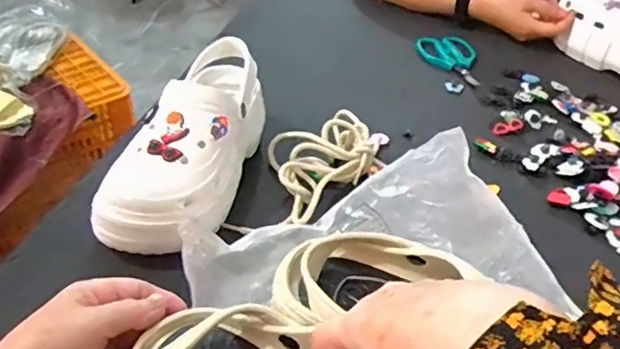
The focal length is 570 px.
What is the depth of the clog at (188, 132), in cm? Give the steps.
Edges: (244, 42), (106, 246)
Physical size ~ 24.4 cm
Apparent size = sqrt((244 - 106)**2 + (246 - 42)**2) = 246 px
Distance from the camera = focal length * physical size / apparent size = 570 * 24.4 / 246 = 56.5 cm
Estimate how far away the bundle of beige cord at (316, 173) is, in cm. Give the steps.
Edges: (280, 183), (378, 145)
Physical size ~ 11.4 cm
Apparent size = sqrt((378 - 280)**2 + (183 - 145)**2) = 105 px
Distance from the camera = focal length * physical size / apparent size = 570 * 11.4 / 105 = 61.9 cm
